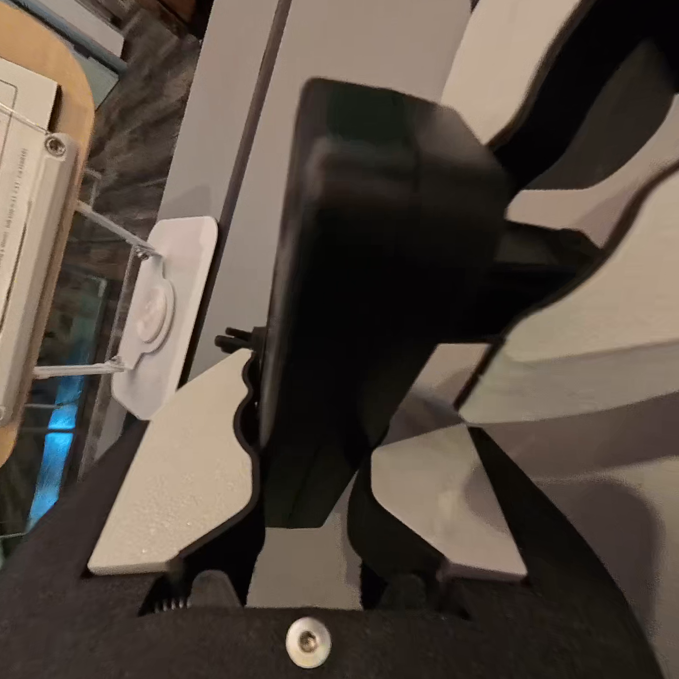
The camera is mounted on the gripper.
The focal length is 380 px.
| est. distance the spot at (104,409) to the small black power strip block at (375,245) | 285.4 cm. |
| point-to-point distance the spot at (392,34)–the spot at (309,1) | 12.8 cm. |
| the small black power strip block at (375,245) observed depth | 4.9 cm. |
| depth gap the spot at (104,409) vs the spot at (286,559) | 213.7 cm. |
| distance the spot at (559,14) to the spot at (360,493) | 8.5 cm. |
| the spot at (559,14) camera distance | 6.3 cm. |
